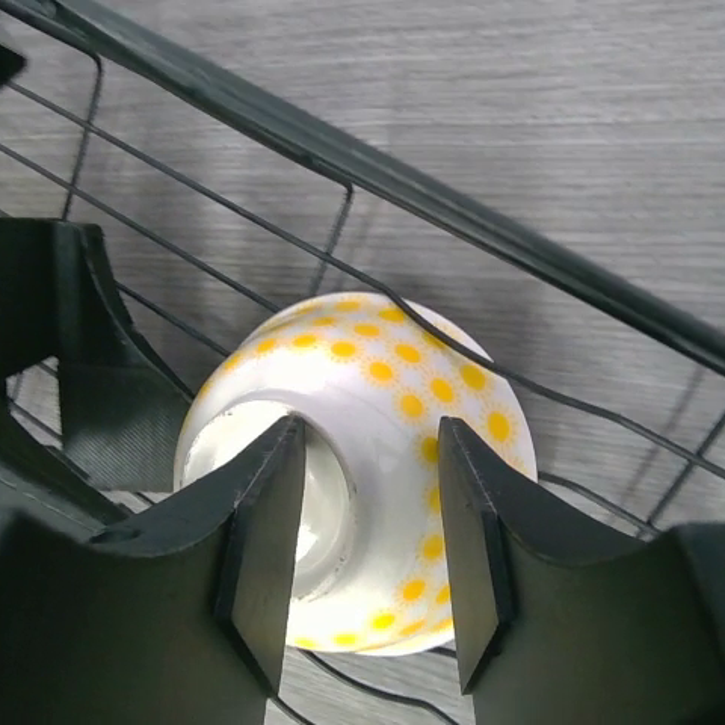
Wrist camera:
<question>distance left right from fingers to the sun-spotted bowl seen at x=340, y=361, in millimeters?</question>
<answer>left: 8</answer>
<question>How far forward, along the gripper's axis, is the sun-spotted bowl from the tips of the jaws, in millimeters? Number only.</question>
<answer>16</answer>
